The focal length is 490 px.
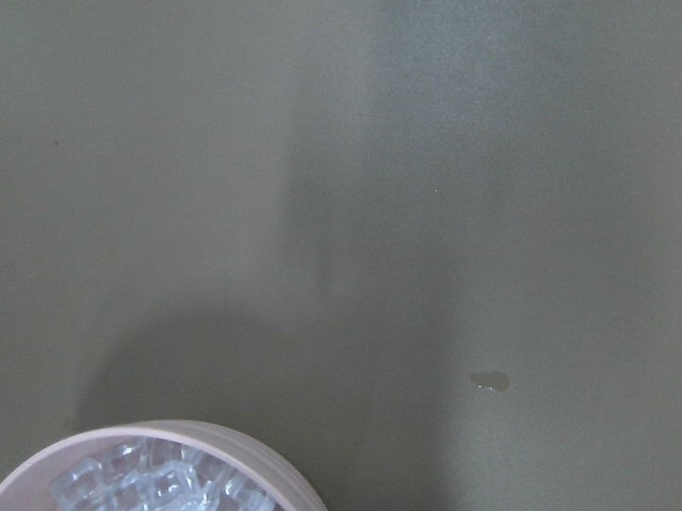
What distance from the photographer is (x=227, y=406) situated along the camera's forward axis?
0.315 m

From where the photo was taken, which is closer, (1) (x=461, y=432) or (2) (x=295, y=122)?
(1) (x=461, y=432)

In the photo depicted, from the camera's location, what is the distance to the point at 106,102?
0.337m

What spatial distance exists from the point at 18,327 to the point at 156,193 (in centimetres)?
13.9

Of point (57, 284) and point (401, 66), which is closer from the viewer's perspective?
point (401, 66)

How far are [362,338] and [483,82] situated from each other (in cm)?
16.9

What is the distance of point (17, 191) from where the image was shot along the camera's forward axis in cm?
34.7

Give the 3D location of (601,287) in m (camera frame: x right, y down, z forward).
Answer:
(0.146, 0.019, 0.278)

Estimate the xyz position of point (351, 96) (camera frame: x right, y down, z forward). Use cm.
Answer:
(0.5, -9.8, 30.6)

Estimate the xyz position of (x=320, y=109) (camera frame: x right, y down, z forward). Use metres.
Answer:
(-0.014, -0.091, 0.310)

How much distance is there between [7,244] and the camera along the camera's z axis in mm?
347

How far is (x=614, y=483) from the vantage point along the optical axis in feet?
0.899

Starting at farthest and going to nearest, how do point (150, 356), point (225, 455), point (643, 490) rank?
point (150, 356) > point (643, 490) > point (225, 455)

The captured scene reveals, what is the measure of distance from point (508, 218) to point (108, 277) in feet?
0.859

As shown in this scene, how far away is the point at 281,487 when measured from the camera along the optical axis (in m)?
0.218

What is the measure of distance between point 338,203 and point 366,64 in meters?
0.088

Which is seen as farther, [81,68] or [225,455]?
[81,68]

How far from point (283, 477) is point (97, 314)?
0.602ft

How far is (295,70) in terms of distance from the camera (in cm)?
31.3

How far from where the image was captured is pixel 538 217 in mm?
285

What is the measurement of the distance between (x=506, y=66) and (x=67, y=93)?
293mm

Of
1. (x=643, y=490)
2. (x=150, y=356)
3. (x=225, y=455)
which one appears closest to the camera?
(x=225, y=455)

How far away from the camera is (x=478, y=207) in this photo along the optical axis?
0.291 meters
